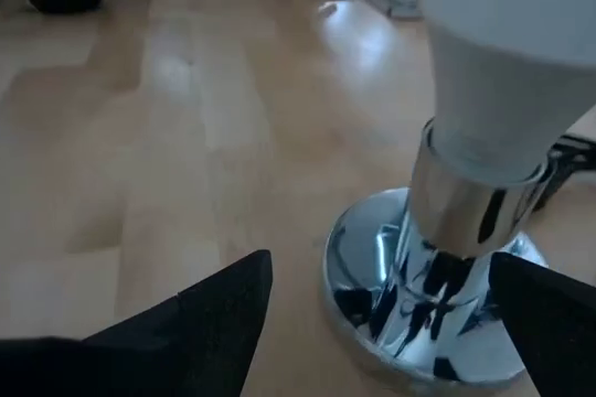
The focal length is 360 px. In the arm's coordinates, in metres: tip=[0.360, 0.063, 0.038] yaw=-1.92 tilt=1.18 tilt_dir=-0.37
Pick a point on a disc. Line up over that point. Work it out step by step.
Disc: pixel (378, 263)
Going straight down, the gripper lands at: (370, 321)
Error right in the image ≈ 0.004 m
Error up in the image ≈ 0.024 m
Image right, in the arm's axes = (cos(yaw), sin(yaw)) = (cos(-1.92), sin(-1.92)) = (-0.342, -0.940)
Image up, in the arm's axes = (-sin(yaw), cos(yaw)) = (0.940, -0.342)
Move = error right × image right + error up × image up = 0.004 × (-0.342, -0.940) + 0.024 × (0.940, -0.342) = (0.021, -0.012) m
Goal = tip + move = (0.360, 0.063) + (0.021, -0.012) = (0.381, 0.051) m
Distance to move = √(0.021² + (-0.012)²) = 0.024 m
Lined up to begin with (within 0.02 m)? 0.024 ≥ 0.02, so no
